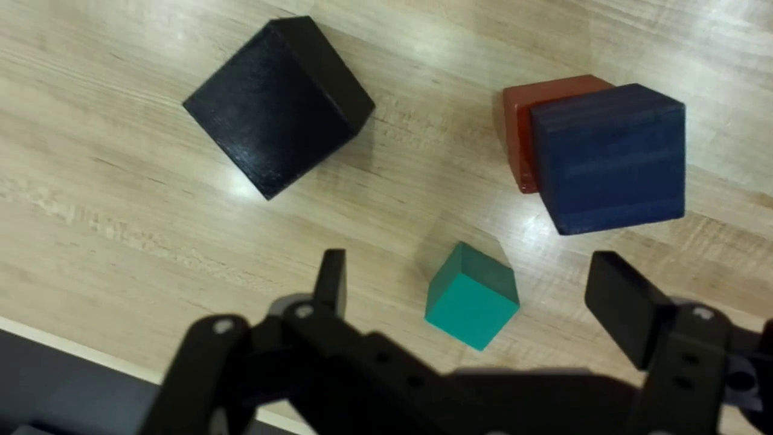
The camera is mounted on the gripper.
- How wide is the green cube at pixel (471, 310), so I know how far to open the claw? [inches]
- 2.4in
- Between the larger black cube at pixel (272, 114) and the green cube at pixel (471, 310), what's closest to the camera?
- the larger black cube
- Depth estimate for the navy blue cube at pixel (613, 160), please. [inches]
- 7.1in
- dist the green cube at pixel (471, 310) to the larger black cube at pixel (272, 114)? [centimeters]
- 16.7cm
